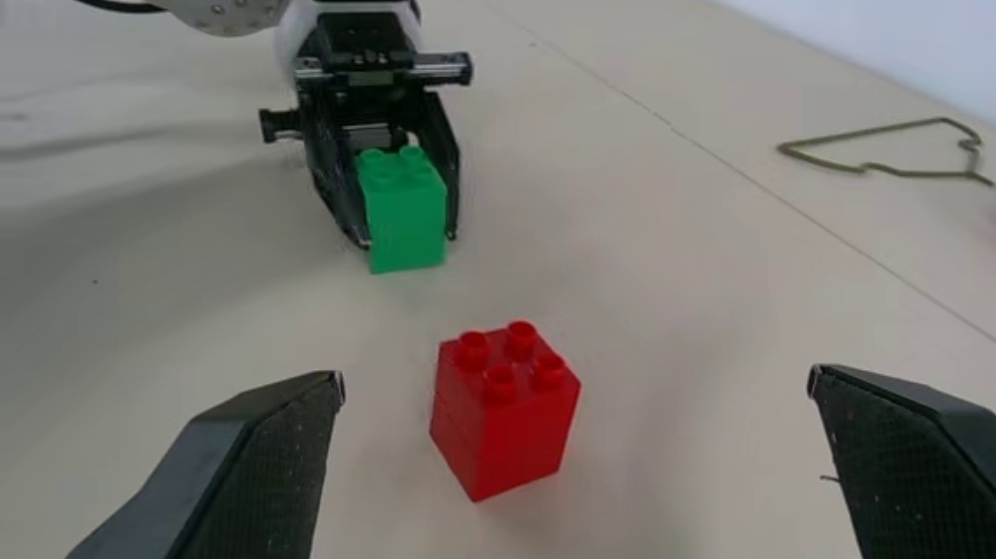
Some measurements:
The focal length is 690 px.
### How far does the green cube near (402,186) extend at its longest?
about 4.8 cm

### What's nearer the camera in this picture, the red cube near (507,392) or the green cube near (402,186)?
the red cube

### Quick check: how far is the red cube near (507,392) from the green cube near (402,186)?
about 12.2 cm

### What does the green cube near (402,186) measure across?
about 3.2 cm

